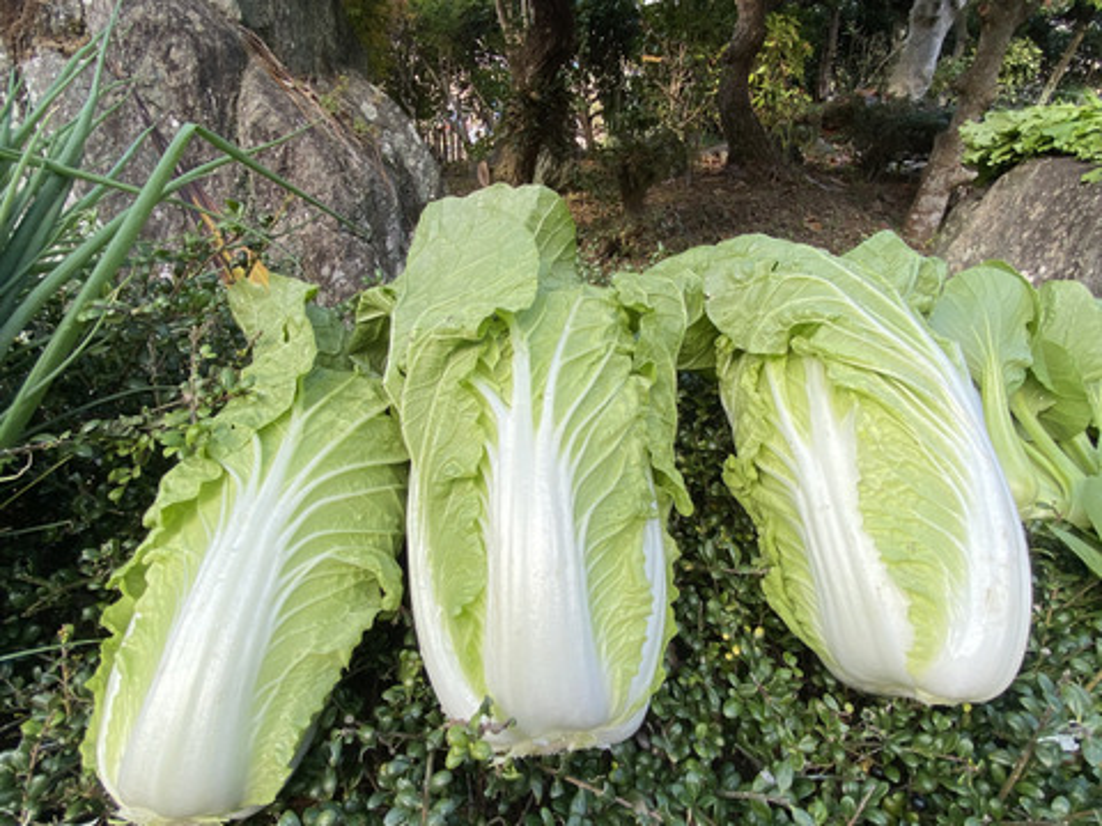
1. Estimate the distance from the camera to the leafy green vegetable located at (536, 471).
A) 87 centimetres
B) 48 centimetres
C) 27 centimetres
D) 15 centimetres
B
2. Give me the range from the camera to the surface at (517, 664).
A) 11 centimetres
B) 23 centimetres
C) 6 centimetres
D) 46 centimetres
D
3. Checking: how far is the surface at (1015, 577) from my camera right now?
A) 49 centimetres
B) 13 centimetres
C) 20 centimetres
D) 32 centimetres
A
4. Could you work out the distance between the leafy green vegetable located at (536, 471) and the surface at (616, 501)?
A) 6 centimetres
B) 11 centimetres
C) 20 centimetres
A
